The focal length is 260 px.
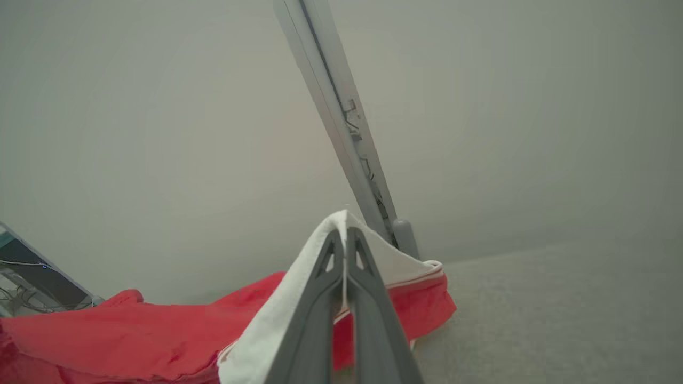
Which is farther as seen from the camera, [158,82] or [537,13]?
[158,82]

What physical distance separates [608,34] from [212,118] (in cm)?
53.4

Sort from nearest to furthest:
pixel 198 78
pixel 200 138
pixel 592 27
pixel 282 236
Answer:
pixel 592 27 → pixel 198 78 → pixel 200 138 → pixel 282 236

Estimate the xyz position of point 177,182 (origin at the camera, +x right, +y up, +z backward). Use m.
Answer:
(-0.301, 0.058, -0.486)

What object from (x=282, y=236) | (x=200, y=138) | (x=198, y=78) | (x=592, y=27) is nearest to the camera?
(x=592, y=27)

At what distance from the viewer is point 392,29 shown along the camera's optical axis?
317mm

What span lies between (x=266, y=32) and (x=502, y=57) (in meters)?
0.30

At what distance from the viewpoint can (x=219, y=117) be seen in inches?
15.96

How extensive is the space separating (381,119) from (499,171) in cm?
19.5

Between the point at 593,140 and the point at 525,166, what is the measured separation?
9.1cm

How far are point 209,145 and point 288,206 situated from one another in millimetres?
164

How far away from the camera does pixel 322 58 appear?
338 mm

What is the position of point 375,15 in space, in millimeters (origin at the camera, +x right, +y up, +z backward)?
(43, 238, -311)

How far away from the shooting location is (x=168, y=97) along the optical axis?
0.40 metres

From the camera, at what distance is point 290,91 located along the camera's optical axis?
0.37 m

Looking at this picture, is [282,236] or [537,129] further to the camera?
[282,236]

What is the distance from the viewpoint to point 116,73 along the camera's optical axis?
392mm

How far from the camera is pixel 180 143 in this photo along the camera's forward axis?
440 mm

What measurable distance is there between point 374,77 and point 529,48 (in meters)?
0.19

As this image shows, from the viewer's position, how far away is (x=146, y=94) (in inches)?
15.85

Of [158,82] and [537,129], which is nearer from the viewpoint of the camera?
[537,129]

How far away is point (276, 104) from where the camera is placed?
1.256ft

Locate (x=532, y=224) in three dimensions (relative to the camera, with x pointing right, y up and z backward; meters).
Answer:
(0.322, -0.019, -0.432)
